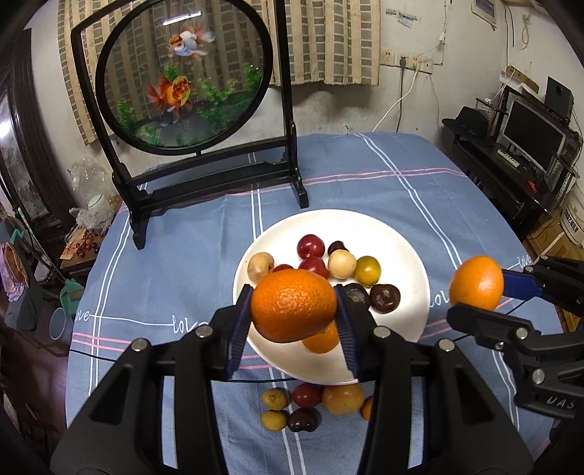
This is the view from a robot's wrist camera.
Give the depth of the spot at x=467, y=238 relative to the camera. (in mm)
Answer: ~319 millimeters
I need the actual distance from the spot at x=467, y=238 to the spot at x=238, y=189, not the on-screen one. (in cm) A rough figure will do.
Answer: ~47 centimeters
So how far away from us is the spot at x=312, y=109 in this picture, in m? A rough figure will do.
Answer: ~0.96 meters
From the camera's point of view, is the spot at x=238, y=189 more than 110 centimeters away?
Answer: no
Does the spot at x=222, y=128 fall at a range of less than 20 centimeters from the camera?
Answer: no
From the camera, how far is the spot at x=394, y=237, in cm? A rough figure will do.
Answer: ~31 centimeters
